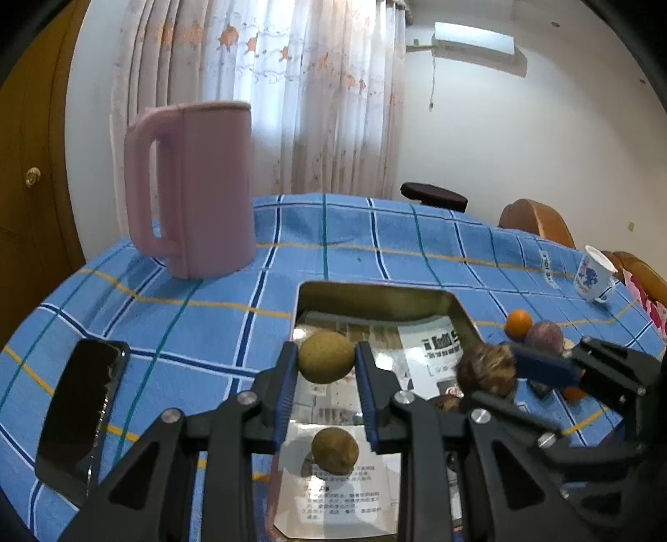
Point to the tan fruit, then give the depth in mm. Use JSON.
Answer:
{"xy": [326, 356], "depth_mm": 110}

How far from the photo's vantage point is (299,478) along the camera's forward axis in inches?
4.72

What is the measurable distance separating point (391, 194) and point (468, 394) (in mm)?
2579

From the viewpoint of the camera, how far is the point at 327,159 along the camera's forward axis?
4.606 feet

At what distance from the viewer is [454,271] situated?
355 millimetres

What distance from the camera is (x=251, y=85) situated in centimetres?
80.0

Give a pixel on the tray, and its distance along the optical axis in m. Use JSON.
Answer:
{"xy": [375, 294], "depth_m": 0.231}

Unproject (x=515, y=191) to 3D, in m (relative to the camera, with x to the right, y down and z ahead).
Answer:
(1.848, -0.920, 1.862)

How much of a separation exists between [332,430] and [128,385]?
0.168 m

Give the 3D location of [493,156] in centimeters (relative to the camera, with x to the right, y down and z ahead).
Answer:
(161.9, -124.3, 183.7)

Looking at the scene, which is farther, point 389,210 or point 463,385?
point 389,210

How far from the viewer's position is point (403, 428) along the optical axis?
0.068 meters

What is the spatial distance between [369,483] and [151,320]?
0.243 m

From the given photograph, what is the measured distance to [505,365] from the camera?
3.93 inches

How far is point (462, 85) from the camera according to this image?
1625 millimetres

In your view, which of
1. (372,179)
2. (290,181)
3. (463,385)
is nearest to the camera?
(463,385)

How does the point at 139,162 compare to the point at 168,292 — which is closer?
the point at 139,162

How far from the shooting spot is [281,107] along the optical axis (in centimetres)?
99.0

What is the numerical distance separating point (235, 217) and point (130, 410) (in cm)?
24.0
